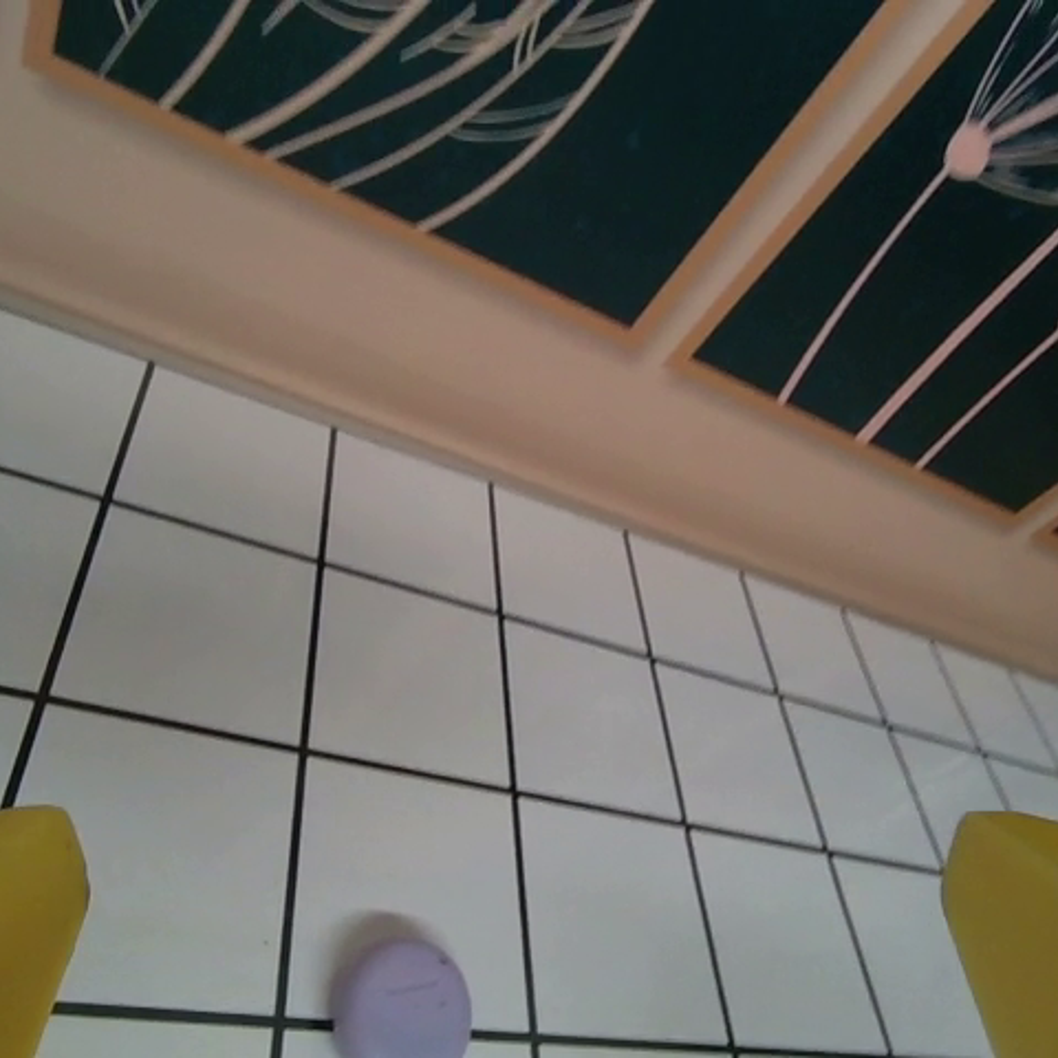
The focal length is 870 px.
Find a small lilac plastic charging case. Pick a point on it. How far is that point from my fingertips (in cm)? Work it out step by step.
Where the fingertips would meet: at (515, 851), depth ≈ 9.4 cm
Small lilac plastic charging case: at (402, 1003), depth ≈ 29.3 cm
Ahead = object depth − fingertip depth = 29.3 − 9.4 = 19.9 cm
Right of the fingertips ≈ -3.5 cm
Down from the fingertips ≈ 12.5 cm
Straight-line distance = √(ahead² + right² + down²) = √(19.9² + (-3.5)² + 12.5²) = 23.8 cm
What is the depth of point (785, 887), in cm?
44.6
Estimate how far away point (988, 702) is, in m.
0.676
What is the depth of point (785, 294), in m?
0.484
